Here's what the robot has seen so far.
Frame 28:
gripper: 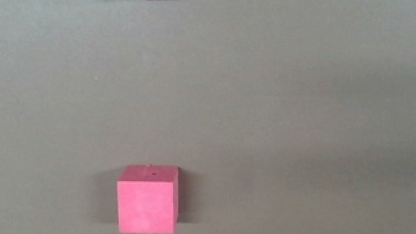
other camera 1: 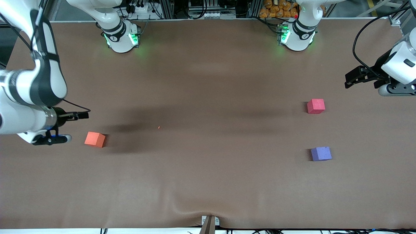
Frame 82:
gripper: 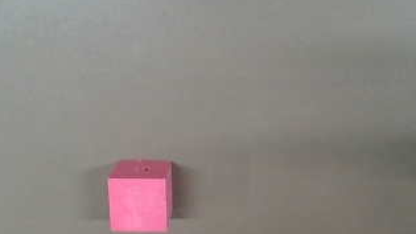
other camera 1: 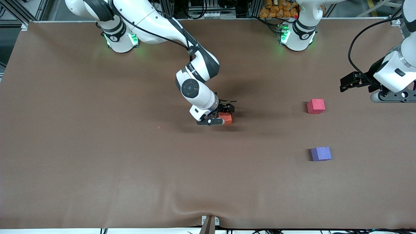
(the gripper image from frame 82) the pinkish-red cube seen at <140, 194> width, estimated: 6.7 centimeters
